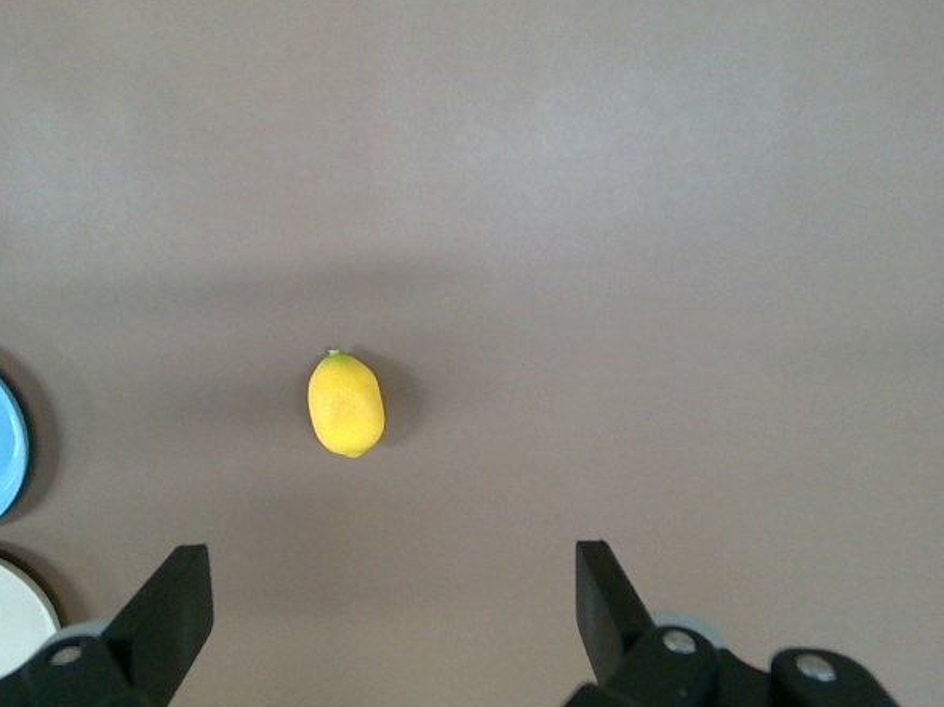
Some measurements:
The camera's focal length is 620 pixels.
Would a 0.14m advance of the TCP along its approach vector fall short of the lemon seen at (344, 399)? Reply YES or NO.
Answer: YES
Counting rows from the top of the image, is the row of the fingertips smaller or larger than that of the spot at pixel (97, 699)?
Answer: smaller
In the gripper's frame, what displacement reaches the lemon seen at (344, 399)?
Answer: left: 6.0cm, down: 3.9cm and forward: 33.7cm
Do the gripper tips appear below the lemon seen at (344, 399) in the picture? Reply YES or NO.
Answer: YES
